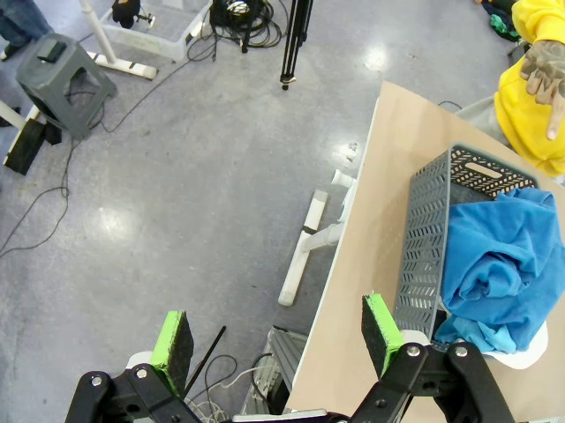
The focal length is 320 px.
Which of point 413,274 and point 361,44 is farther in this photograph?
point 361,44

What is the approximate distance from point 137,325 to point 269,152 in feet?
3.185

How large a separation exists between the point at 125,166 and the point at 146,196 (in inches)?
7.38

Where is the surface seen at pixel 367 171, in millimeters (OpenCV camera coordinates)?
(141, -71, 511)

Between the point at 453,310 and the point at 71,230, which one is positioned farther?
the point at 71,230

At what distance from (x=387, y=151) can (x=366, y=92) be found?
46.41 inches

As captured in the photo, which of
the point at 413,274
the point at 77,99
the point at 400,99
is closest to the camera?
the point at 413,274

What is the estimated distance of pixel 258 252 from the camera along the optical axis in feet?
4.400

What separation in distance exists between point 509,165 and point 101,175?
149.6cm

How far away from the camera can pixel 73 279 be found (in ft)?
3.982

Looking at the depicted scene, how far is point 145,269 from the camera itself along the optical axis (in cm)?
126.8

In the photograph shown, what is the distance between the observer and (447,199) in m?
0.379

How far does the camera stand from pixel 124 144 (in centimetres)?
134.3

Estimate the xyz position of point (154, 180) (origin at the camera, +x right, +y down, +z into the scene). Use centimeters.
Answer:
(-56.8, -15.2, 133.4)

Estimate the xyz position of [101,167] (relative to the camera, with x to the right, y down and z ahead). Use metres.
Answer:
(-0.838, -0.217, 1.313)

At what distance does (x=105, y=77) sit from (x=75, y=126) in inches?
10.64

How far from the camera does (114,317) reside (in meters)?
1.214

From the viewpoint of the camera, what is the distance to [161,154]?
135.7 cm

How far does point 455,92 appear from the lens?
1647 millimetres

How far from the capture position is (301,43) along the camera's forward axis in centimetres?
152.9

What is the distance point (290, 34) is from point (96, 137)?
1.012 m

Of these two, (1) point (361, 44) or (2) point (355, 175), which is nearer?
(2) point (355, 175)

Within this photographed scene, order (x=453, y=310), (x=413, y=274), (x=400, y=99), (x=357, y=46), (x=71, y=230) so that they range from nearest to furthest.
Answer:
(x=453, y=310), (x=413, y=274), (x=400, y=99), (x=71, y=230), (x=357, y=46)
